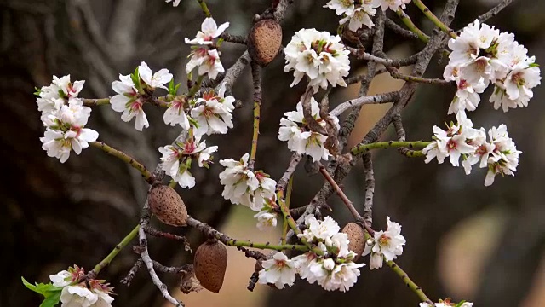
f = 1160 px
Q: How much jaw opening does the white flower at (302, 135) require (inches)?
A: The breadth of the white flower at (302, 135) is about 1.6 inches.
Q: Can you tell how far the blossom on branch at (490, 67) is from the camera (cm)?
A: Seen from the camera, the blossom on branch at (490, 67) lies at a depth of 79.5 centimetres.
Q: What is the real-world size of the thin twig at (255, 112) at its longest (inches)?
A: Based on the photo, the length of the thin twig at (255, 112) is estimated at 3.2 inches.
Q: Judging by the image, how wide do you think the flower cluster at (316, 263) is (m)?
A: The flower cluster at (316, 263) is roughly 0.066 metres across.
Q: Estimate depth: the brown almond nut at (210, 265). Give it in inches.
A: The brown almond nut at (210, 265) sits 33.1 inches from the camera.
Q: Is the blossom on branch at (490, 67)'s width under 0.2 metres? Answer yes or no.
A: Yes
